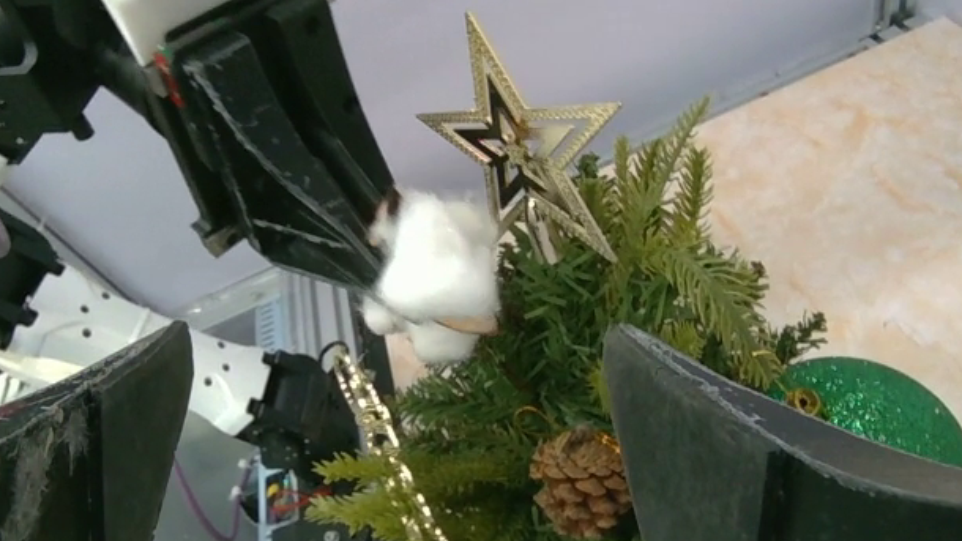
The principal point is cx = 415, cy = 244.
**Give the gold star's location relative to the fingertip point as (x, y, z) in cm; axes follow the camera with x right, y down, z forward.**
(4.0, -5.5, 7.9)

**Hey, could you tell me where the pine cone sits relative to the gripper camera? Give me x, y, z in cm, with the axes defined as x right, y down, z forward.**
(6.0, 9.0, 24.1)

